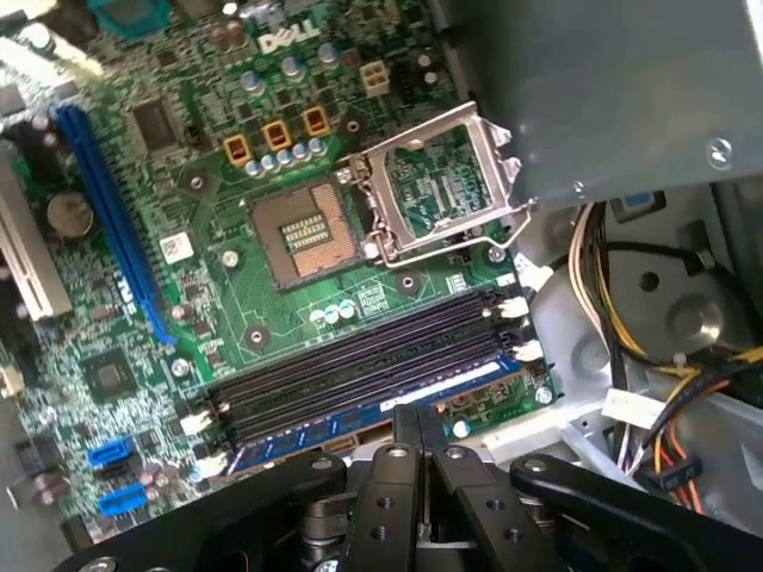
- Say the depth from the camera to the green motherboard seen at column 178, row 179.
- I'd say 21 centimetres.
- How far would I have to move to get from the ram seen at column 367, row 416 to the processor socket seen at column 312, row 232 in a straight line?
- They're about 9 centimetres apart.
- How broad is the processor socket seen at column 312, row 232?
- Somewhere near 4 centimetres.
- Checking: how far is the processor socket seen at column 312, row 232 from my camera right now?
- Around 21 centimetres.
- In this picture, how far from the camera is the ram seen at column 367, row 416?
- 20 centimetres or so.
